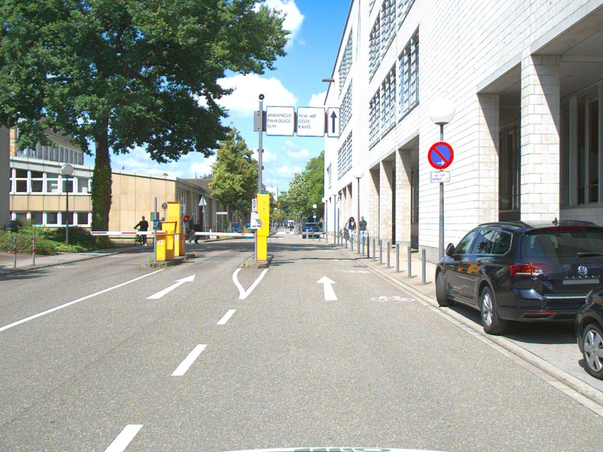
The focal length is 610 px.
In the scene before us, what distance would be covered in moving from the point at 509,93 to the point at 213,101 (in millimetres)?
19587

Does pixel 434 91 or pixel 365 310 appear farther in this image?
pixel 434 91

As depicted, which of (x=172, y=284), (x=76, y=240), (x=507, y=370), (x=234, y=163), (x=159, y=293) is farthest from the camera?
(x=234, y=163)

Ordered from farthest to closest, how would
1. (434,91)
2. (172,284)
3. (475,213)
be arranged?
(434,91)
(475,213)
(172,284)

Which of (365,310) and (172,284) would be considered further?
(172,284)

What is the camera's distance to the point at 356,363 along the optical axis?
21.4ft

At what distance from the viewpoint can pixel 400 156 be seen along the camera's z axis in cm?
2903

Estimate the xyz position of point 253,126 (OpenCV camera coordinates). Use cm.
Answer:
(-178, -352, 2262)

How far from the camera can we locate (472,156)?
17.0 meters

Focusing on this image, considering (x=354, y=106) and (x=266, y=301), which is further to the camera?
(x=354, y=106)

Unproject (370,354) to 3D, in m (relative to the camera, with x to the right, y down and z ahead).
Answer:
(0.80, 1.42, 7.06)

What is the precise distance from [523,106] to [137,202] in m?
40.9

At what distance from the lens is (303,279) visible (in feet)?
52.5

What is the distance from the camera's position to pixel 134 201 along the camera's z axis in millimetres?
49825

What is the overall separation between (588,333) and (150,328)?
5.60m

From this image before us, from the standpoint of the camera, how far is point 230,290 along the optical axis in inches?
527

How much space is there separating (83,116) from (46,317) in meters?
19.9

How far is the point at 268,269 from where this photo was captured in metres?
18.9

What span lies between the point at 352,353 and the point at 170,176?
146ft

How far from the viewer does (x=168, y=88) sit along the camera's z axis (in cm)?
3753

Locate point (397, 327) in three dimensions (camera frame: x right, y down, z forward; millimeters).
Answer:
(1390, 1405, 8860)

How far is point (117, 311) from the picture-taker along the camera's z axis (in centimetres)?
1030

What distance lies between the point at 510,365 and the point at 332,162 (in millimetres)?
70293
